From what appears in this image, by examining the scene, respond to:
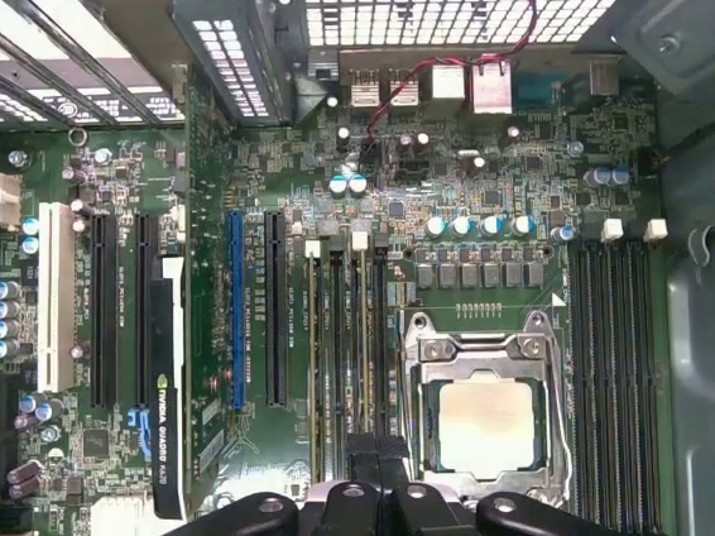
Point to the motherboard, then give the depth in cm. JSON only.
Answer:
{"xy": [272, 175], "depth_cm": 23.9}

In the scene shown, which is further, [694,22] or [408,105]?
[408,105]

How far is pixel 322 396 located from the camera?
234 mm

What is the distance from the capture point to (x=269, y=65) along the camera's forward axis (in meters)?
0.18

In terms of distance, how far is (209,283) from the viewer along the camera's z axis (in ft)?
0.61

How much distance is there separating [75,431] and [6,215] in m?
0.11

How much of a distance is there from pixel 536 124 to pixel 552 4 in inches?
2.83

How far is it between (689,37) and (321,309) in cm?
17.5

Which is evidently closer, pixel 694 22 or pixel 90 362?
pixel 694 22

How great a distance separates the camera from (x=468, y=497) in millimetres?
230

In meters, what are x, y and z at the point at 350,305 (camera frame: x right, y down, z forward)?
(-0.003, 0.017, 0.236)

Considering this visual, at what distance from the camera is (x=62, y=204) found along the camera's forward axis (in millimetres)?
235

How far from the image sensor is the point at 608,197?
0.798ft

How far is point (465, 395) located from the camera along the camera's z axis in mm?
230

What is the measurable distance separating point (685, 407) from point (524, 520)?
173mm

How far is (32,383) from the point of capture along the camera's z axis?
0.23 meters

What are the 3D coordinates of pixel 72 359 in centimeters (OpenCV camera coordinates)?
(-13.3, 4.3, 22.8)

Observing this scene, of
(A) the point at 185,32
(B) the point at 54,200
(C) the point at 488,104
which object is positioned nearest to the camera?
(A) the point at 185,32
